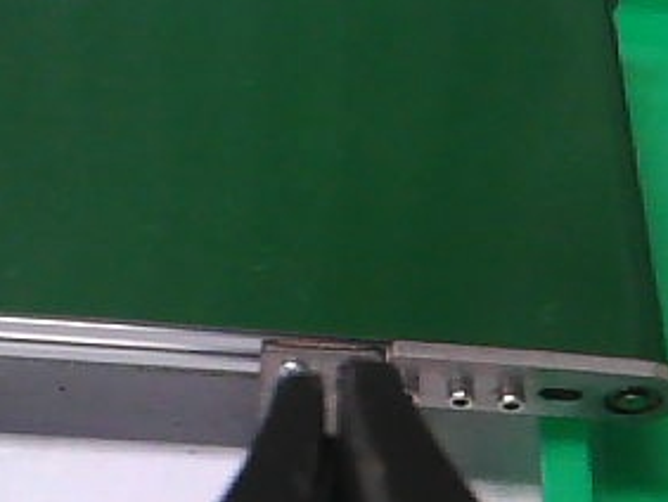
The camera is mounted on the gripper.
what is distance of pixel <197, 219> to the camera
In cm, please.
32.9 cm

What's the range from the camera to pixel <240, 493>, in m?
0.089 m

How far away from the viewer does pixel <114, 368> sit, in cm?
32.2 cm

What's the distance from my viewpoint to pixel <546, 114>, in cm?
36.1 cm

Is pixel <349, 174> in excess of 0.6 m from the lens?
no

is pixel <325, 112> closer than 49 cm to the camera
yes

